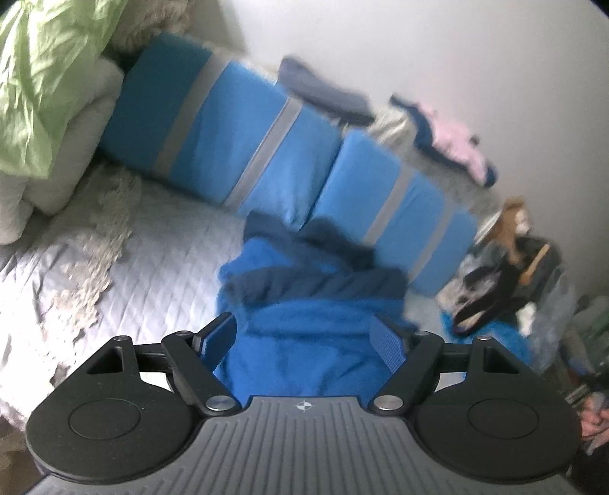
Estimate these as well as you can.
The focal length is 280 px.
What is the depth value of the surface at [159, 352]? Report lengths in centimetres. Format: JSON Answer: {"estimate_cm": 8.9}
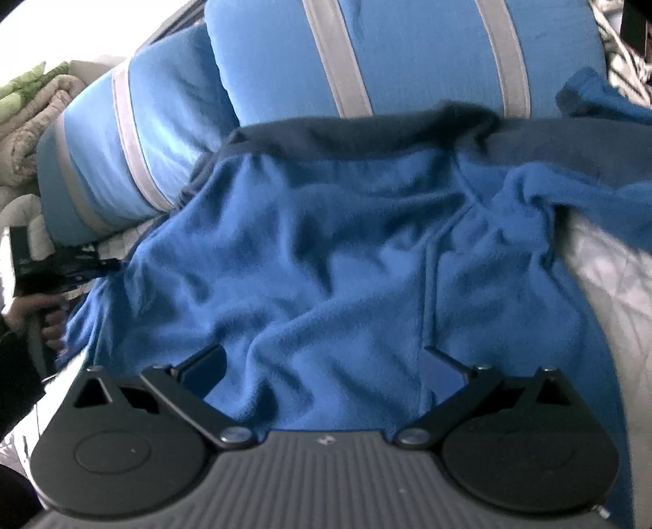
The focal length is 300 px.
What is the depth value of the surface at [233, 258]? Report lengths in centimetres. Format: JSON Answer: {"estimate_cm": 26.6}
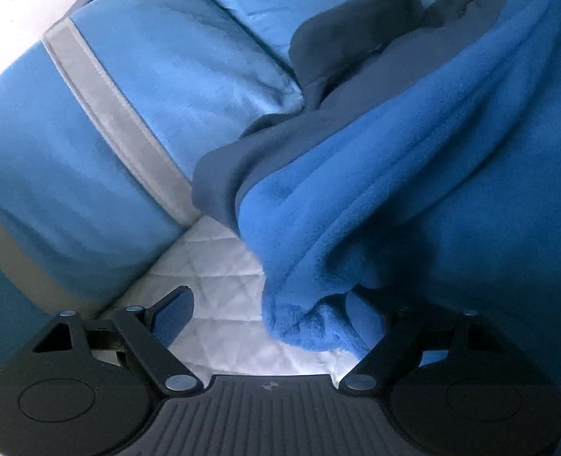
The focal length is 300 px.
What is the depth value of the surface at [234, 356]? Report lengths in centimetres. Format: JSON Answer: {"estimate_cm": 22.3}
